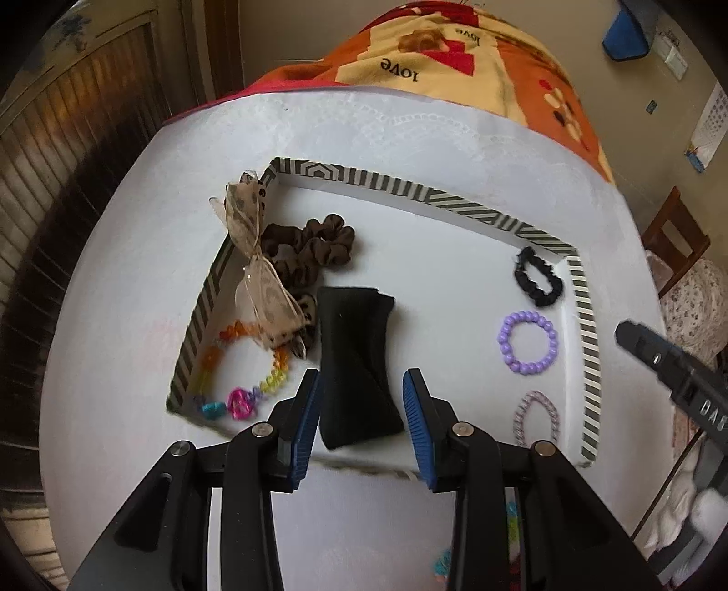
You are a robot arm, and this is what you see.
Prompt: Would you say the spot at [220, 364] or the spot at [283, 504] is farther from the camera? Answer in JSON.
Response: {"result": "spot at [220, 364]"}

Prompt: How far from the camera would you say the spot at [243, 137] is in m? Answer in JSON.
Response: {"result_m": 0.247}

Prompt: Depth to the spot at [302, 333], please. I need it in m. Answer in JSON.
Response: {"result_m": 0.181}

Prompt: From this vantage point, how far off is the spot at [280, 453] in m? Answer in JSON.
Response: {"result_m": 0.071}

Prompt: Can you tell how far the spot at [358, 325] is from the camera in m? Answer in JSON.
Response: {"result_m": 0.177}

